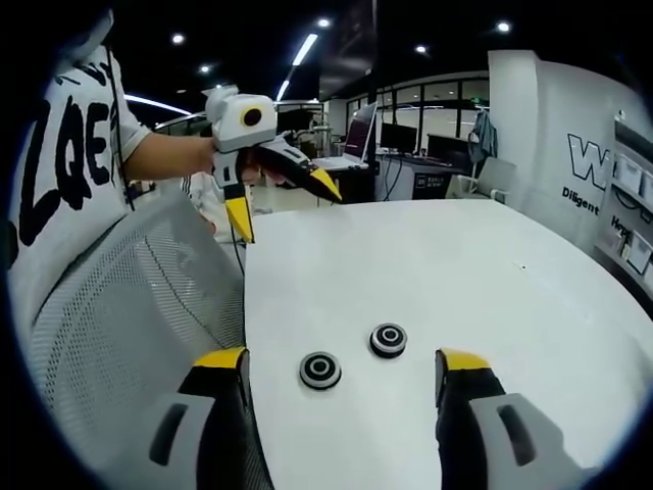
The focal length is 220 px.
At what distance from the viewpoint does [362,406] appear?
17.2 centimetres

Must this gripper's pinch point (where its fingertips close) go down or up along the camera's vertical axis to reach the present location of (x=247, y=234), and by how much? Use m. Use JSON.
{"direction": "up", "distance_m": 0.078}

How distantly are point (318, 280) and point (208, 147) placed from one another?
10.55 inches

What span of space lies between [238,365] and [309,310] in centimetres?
21.4

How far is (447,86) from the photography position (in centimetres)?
256.6

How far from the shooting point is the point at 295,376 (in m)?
0.204

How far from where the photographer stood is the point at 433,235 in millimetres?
512

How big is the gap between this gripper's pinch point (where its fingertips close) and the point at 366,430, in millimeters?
112

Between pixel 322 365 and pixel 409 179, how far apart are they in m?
2.109

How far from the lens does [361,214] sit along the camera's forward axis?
0.618 meters

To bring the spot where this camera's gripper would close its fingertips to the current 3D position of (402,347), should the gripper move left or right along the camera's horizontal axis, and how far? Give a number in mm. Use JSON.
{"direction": "right", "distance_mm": 72}

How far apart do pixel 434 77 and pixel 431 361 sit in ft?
14.192

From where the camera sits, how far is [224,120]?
7.06 inches

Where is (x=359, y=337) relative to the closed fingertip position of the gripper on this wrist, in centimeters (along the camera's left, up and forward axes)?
(-2.6, -4.6, 12.8)

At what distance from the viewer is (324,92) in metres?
0.787

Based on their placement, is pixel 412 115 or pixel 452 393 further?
pixel 412 115

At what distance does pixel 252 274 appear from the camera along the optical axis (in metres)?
0.365

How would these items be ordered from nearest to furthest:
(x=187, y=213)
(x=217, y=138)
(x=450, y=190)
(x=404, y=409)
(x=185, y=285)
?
(x=404, y=409), (x=217, y=138), (x=185, y=285), (x=187, y=213), (x=450, y=190)

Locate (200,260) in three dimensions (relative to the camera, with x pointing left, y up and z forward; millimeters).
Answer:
(197, -14, 271)

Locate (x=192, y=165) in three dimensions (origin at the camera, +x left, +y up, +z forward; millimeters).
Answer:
(219, 130, 258)

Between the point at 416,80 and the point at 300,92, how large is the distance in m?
2.529

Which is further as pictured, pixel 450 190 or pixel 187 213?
pixel 450 190

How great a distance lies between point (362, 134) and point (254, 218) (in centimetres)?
51.8

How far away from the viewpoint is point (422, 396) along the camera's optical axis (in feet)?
0.577

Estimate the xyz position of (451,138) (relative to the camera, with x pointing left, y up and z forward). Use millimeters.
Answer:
(-1713, 1665, 2540)

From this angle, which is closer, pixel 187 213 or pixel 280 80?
pixel 187 213

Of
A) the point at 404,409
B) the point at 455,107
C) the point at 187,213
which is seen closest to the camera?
the point at 404,409
